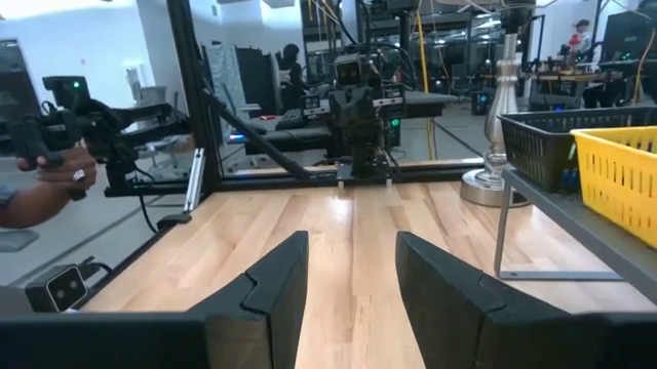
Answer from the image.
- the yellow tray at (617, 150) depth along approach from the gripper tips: 103 mm
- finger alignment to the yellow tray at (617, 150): right 169 mm, then up 5 mm
